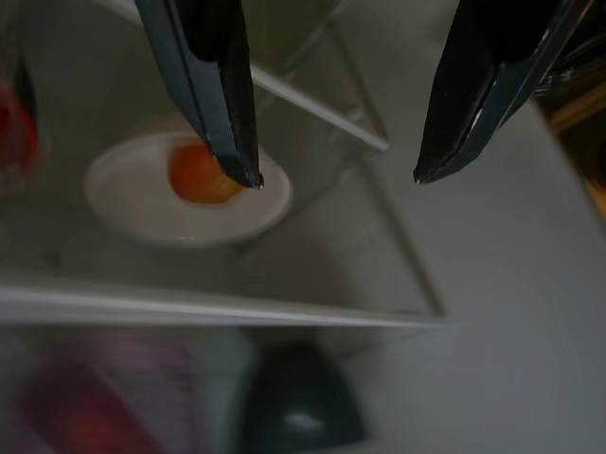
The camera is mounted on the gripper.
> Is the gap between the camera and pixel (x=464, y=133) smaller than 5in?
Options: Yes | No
Yes
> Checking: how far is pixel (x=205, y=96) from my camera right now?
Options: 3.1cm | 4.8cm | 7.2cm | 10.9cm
7.2cm
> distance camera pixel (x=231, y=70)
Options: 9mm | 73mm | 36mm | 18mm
73mm
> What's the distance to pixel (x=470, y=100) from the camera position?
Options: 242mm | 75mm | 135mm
75mm
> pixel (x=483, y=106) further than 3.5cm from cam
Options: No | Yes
Yes
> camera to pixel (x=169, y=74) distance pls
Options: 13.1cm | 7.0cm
7.0cm
